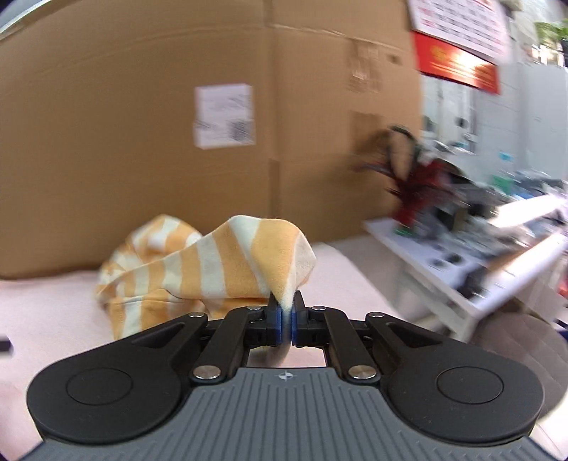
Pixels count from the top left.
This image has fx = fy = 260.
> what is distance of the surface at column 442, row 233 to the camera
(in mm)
374 mm
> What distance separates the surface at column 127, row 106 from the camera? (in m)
0.303 m
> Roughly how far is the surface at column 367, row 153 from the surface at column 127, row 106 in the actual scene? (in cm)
39.8 cm
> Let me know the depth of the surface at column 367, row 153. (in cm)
43.2 cm
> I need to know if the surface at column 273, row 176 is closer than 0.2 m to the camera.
No
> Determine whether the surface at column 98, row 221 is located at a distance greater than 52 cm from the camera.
No
